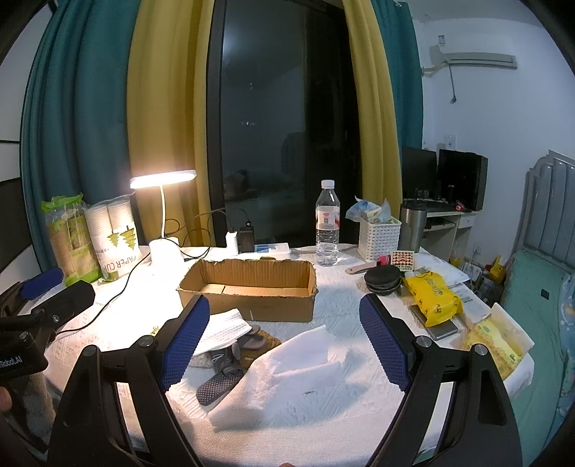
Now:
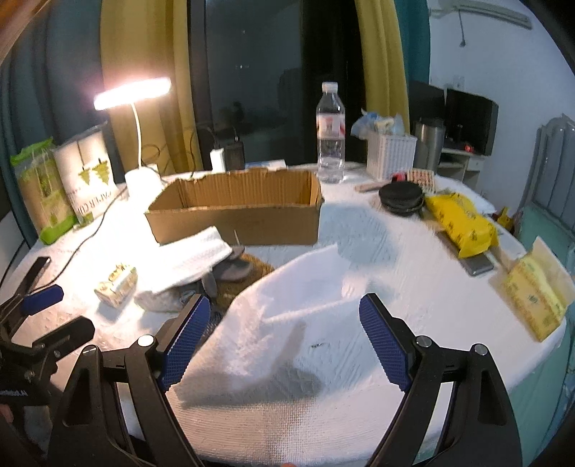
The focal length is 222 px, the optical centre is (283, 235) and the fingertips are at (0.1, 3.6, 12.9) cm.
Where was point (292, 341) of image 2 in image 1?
[292, 389]
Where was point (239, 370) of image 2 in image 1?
[257, 406]
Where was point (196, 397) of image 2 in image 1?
[225, 424]
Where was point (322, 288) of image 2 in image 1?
[313, 355]
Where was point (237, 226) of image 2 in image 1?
[252, 308]
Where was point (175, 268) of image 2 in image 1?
[209, 338]
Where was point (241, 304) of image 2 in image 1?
[258, 365]
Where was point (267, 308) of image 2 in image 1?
[276, 368]
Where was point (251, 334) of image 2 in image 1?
[265, 384]
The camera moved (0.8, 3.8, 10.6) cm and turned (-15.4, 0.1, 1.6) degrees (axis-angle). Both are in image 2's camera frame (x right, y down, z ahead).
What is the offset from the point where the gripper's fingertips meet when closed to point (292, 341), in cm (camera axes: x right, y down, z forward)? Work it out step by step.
In image 1: (292, 389)
Lens distortion: too large to triangulate
Estimated depth ≈ 17.2 cm
Right of the camera ≈ 0.8 cm
Down from the camera ≈ 9.0 cm
From the fingertips = (right, down, depth) - fingertips = (0.8, 9.0, 17.2) - (0.1, 3.6, 12.9) = (0.7, 5.4, 4.3) cm
If I closed now, would that point be between the fingertips? no
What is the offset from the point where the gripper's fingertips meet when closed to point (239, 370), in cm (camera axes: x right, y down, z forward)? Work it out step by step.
In image 1: (257, 406)
Lens distortion: too large to triangulate
Estimated depth ≈ 15.4 cm
Right of the camera ≈ -3.6 cm
Down from the camera ≈ 11.0 cm
From the fingertips = (right, down, depth) - fingertips = (-3.6, 11.0, 15.4) - (0.1, 3.6, 12.9) = (-3.7, 7.4, 2.5) cm
If I closed now, would that point be between the fingertips? no
